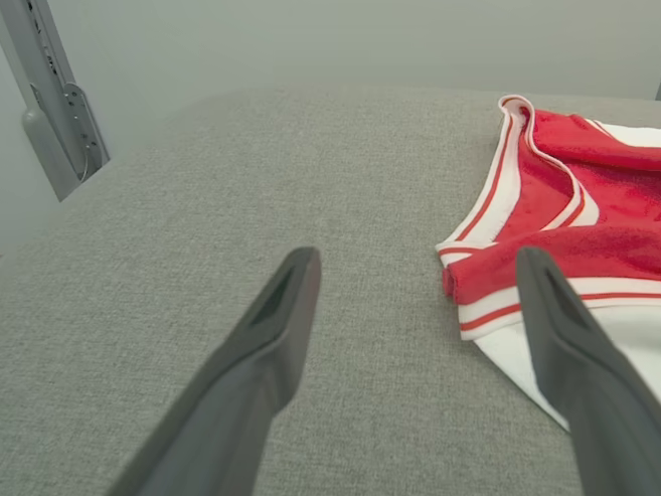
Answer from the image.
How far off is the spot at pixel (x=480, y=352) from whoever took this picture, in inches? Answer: approx. 8.4 in
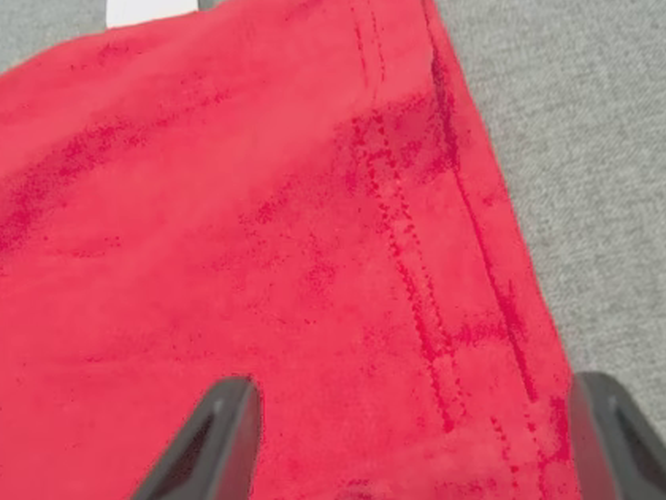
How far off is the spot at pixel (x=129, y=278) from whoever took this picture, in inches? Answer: approx. 7.0 in
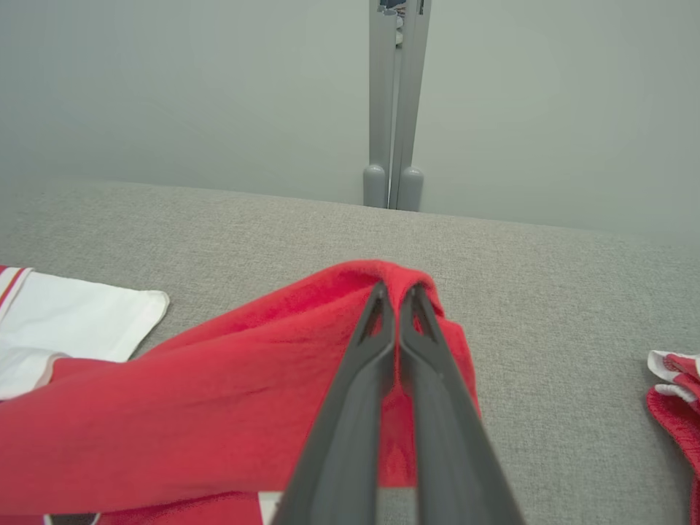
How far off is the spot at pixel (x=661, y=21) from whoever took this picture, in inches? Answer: approx. 15.4 in
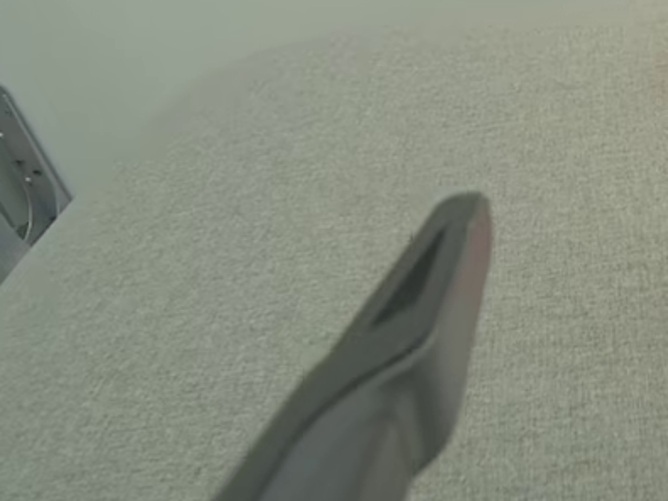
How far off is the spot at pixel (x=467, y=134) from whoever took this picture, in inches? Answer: approx. 14.6 in
